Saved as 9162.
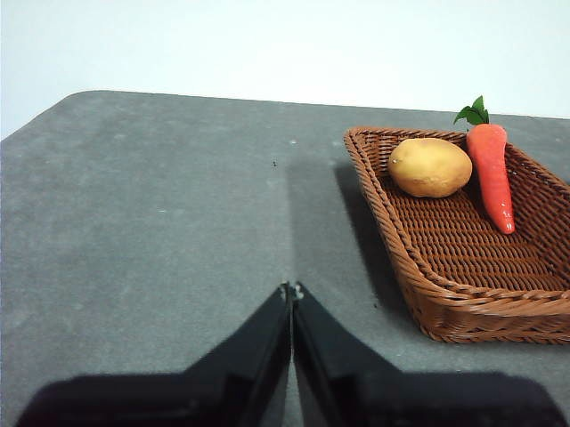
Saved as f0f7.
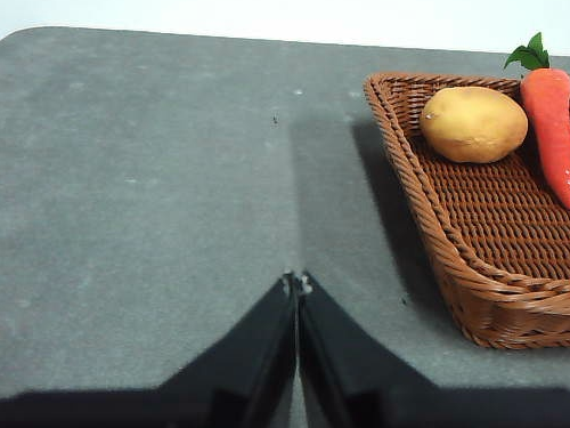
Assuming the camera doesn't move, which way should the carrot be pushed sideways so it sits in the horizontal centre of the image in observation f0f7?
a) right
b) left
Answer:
b) left
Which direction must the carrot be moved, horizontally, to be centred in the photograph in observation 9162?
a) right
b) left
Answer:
b) left
